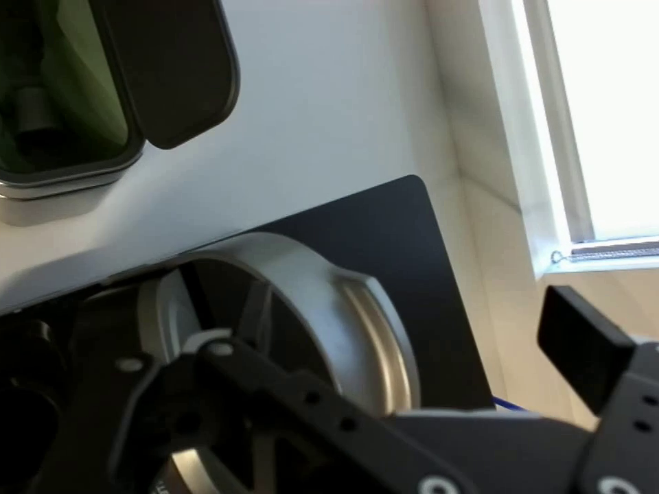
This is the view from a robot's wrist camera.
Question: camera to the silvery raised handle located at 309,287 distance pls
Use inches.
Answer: 7.7 inches

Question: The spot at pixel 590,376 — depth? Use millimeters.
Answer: 135 millimeters

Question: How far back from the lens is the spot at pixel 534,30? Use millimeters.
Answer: 834 millimeters

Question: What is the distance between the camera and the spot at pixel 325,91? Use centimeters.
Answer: 75.3 centimeters

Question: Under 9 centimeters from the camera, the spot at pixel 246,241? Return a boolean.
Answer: false

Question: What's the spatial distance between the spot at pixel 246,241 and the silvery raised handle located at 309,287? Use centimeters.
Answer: 4.0 centimeters

